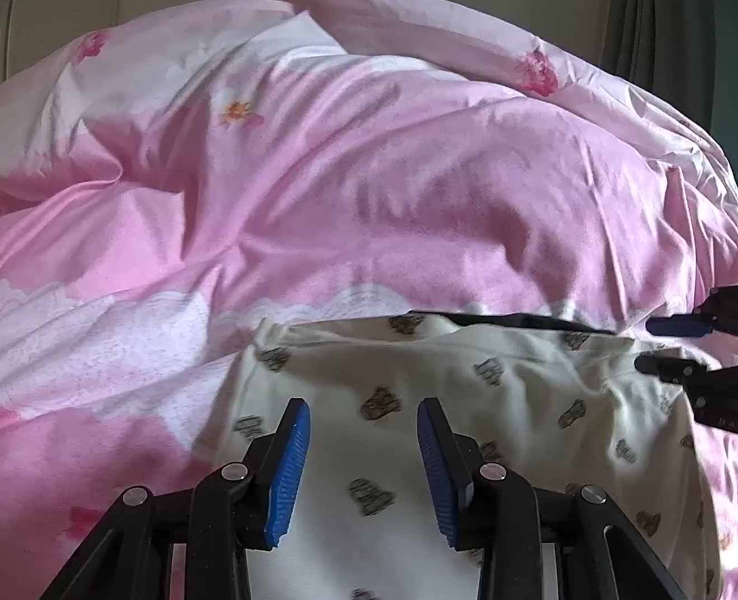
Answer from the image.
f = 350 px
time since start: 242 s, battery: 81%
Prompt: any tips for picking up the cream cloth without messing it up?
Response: pinch an edge gently and lift slowly

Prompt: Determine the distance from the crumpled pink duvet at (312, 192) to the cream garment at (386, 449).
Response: 228 mm

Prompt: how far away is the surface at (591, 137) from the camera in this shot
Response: 296 mm

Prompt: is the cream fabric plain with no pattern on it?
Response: no, it has a print

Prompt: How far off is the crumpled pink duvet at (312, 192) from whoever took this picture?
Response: 298 mm

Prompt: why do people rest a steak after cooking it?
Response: so it keeps more of its juices

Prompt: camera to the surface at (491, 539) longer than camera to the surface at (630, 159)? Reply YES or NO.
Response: NO

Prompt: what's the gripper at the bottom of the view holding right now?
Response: it isn't holding anything, its jaws are open over the cloth.

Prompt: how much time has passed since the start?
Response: 242 s

